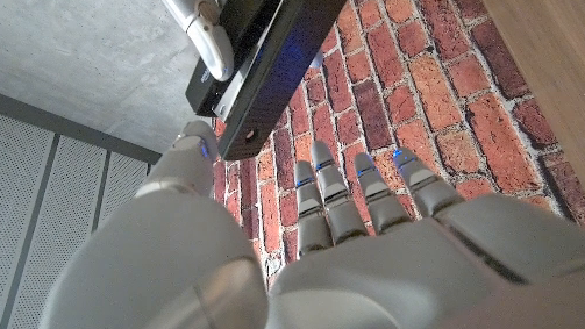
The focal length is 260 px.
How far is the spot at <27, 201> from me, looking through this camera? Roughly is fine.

approx. 1.03 metres

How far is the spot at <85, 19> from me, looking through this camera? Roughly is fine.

approx. 0.85 metres

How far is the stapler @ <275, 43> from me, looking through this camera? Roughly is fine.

approx. 0.14 metres

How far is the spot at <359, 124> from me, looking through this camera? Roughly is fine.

approx. 0.65 metres

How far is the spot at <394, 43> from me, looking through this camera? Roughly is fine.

approx. 0.66 metres

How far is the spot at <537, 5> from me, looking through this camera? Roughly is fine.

approx. 0.36 metres

